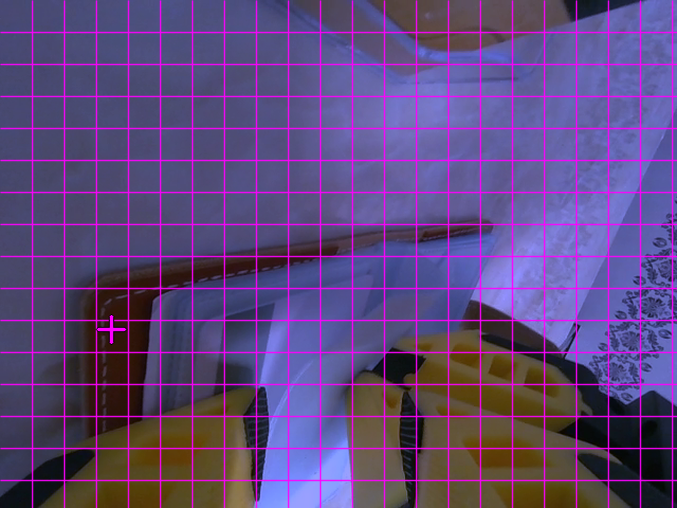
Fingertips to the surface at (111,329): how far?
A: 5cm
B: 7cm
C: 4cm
A
